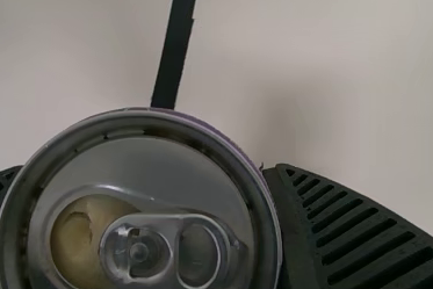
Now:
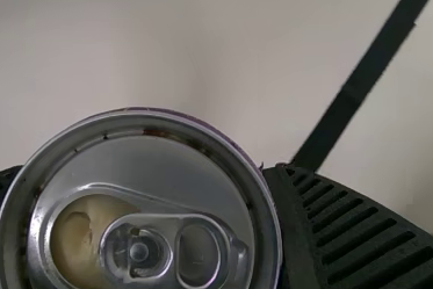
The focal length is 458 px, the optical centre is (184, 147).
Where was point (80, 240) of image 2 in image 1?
moved
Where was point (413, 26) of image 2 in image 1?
[192, 21]
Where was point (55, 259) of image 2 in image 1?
moved
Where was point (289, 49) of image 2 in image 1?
[93, 87]
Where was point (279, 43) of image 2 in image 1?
[83, 86]
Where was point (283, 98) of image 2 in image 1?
hidden
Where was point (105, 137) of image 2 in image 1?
moved
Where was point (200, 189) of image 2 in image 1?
moved
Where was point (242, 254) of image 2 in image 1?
moved
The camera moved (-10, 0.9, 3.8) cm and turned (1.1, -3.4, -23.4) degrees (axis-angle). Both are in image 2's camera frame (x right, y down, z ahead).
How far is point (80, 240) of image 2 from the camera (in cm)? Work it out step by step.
In image 1: it moved, so can't triangulate
Depth ≈ 8.8 cm
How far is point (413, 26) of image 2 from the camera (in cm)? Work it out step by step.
In image 1: (192, 21)
Lens distortion: small
Corrected for the turn = (192, 21) rotated by (-1.1, 3.4, 23.4) degrees = (266, 48)
Shift in x = 266 − 413 = -147 px
Pixels from centre = 266 − 184 = 82 px
Depth = (focal length × move right − pixels from centre × move ahead) ÷ shift = (458 × (-10) − 82 × 3.8) ÷ (-147) = (-4580 − 311.6) ÷ (-147) = -4891.6 ÷ (-147) = 33.3 cm
